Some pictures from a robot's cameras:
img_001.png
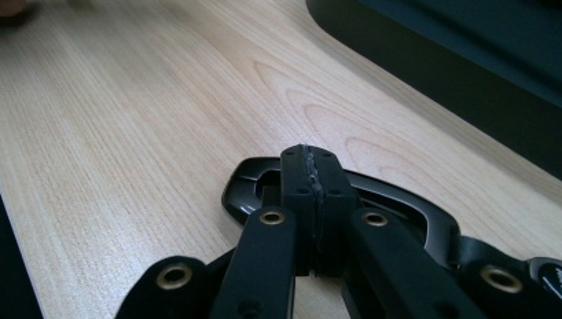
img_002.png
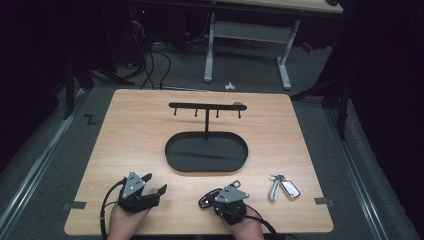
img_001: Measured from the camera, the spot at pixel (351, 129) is 6 inches away.
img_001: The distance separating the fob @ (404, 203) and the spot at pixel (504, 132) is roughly 3 inches.
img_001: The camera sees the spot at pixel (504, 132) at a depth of 6 inches.
